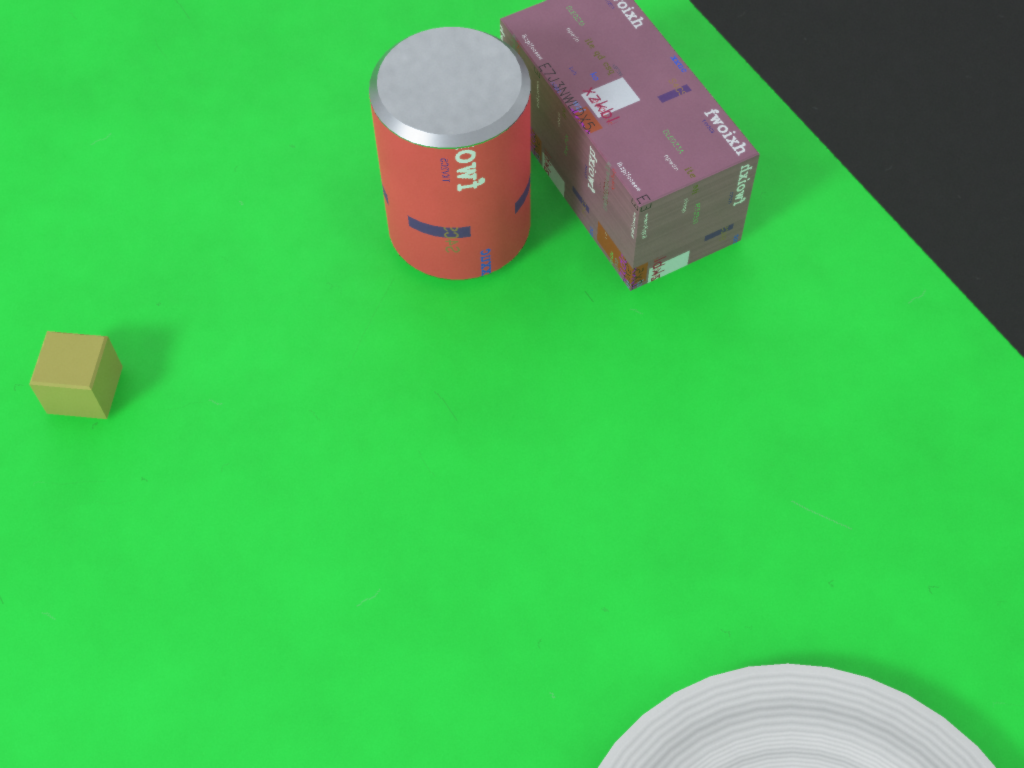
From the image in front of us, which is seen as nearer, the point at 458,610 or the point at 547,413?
the point at 458,610

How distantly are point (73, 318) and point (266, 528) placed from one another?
0.159 metres

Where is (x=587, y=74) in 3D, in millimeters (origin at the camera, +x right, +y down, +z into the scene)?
(37, -153, 682)

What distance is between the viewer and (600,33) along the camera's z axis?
0.696 metres

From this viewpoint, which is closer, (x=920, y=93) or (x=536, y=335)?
(x=536, y=335)

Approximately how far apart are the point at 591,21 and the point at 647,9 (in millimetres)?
113

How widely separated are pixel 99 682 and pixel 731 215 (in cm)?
37.0

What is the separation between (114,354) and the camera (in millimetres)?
665

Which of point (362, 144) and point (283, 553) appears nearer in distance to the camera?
point (283, 553)

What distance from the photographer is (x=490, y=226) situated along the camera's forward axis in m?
0.668

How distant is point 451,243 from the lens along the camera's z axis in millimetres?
672

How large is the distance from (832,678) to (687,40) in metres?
0.384

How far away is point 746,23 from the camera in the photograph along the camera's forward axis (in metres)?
1.949

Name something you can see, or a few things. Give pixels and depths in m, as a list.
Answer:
- block [76, 375]: 0.642 m
- box [631, 136]: 0.661 m

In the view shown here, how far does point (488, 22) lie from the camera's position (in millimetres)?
797

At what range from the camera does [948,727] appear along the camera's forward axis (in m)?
0.568

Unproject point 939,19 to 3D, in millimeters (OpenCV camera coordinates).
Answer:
(605, -516, 1949)

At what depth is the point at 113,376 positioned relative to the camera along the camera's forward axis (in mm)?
667
